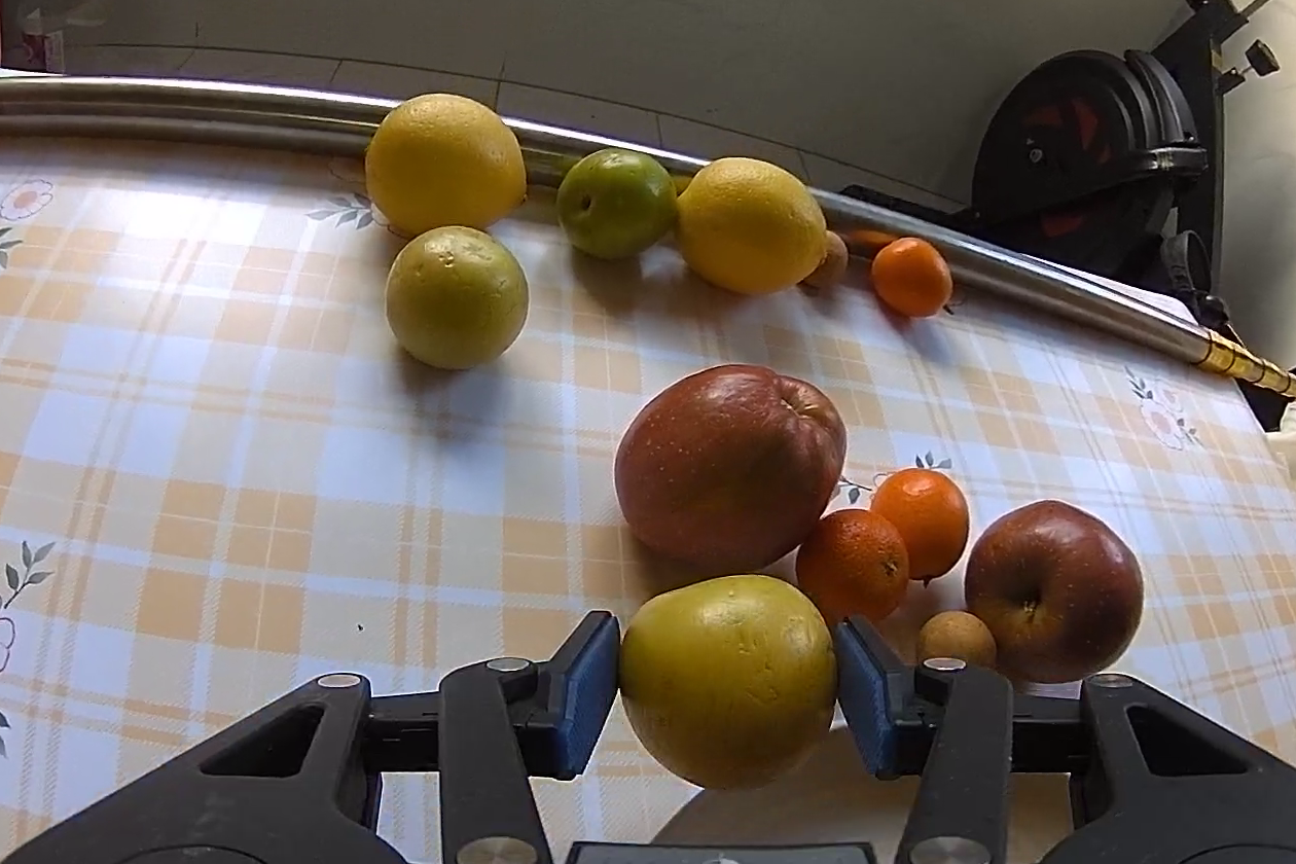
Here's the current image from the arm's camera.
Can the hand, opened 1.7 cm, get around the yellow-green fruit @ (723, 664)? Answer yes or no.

no

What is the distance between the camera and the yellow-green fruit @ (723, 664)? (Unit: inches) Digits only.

4.9

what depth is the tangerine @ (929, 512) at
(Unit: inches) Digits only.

10.1

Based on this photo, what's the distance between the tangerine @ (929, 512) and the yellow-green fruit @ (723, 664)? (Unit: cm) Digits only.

15.0

